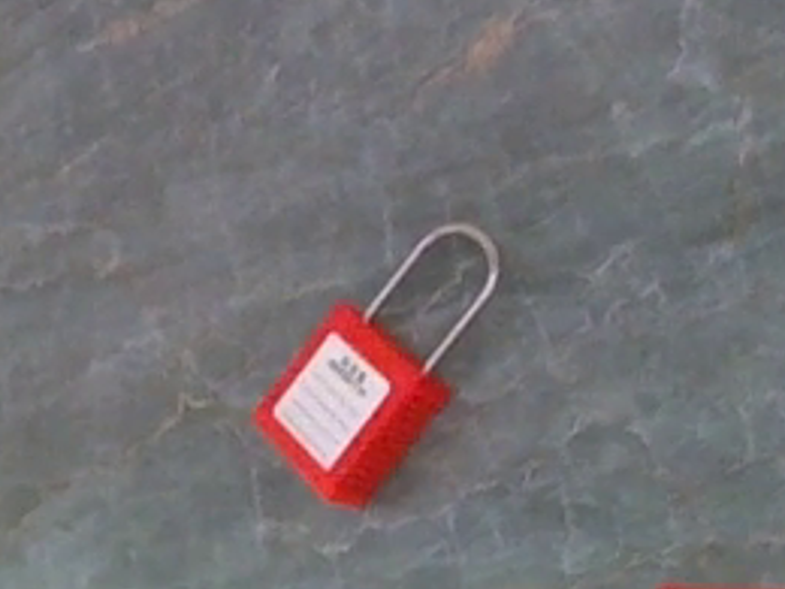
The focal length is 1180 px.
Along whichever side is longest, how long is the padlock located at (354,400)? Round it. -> Around 9cm long.
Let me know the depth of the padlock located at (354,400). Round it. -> Close to 33cm.
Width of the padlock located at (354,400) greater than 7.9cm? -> no
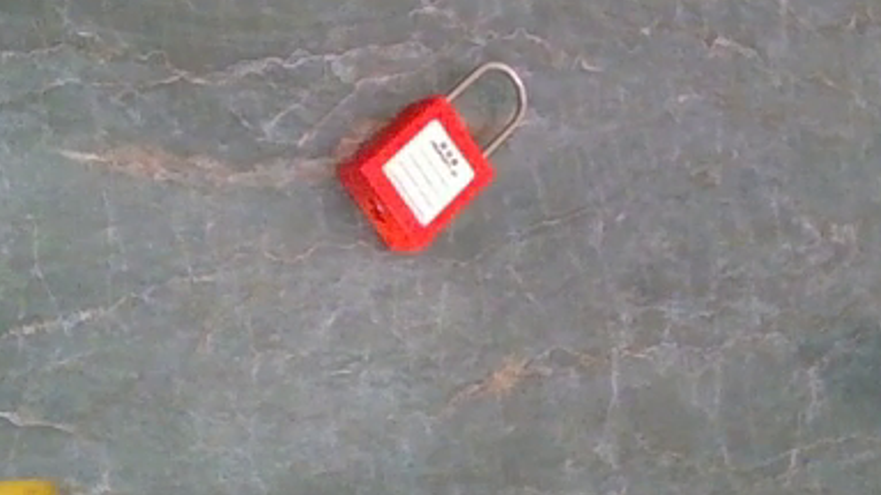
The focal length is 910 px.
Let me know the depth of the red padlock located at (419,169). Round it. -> Close to 32cm.
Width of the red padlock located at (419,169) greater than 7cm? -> no
